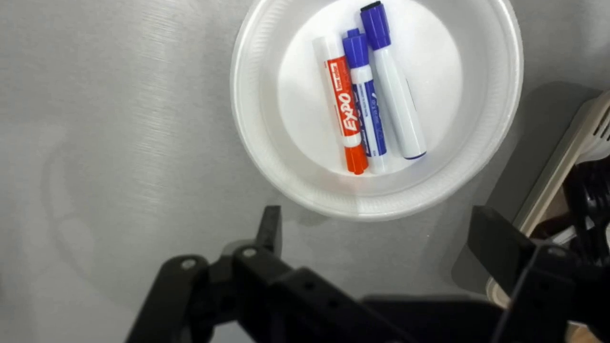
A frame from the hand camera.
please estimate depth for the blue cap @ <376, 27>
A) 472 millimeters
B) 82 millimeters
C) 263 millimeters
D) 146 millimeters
C
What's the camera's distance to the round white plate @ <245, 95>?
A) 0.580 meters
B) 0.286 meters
B
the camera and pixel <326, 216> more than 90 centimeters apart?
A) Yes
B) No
B
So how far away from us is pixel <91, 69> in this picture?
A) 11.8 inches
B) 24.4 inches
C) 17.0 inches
A
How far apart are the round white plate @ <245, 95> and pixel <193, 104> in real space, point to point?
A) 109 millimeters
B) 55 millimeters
B
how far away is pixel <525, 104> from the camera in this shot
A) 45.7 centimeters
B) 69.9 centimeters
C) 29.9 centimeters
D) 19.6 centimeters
C
